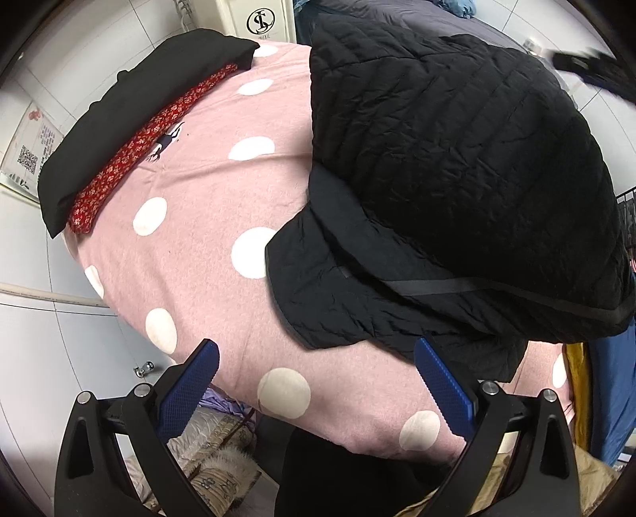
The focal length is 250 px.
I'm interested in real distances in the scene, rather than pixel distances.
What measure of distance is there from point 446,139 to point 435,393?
7.54 inches

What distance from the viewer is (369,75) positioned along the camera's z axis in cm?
17.3

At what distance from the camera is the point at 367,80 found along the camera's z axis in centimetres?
17.8

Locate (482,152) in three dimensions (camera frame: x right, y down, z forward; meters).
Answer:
(0.138, -0.095, 0.151)

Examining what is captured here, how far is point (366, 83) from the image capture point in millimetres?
180

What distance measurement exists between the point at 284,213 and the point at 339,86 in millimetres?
192

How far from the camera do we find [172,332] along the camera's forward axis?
1.013 ft

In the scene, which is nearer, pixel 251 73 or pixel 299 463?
pixel 299 463

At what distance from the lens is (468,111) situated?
0.474ft

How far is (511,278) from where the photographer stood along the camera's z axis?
18.8 cm

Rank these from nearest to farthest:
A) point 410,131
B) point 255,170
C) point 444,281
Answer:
point 410,131 → point 444,281 → point 255,170

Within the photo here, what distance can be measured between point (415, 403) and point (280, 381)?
0.191 m

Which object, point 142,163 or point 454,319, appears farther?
point 142,163

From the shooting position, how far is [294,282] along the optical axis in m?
0.277

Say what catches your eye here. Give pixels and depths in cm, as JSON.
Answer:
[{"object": "folded black garment", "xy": [131, 119], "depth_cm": 28.7}]

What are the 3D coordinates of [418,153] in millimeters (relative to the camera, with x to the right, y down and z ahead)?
(91, -102, 188)

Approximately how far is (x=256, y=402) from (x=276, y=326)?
113 mm

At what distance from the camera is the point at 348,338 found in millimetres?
272
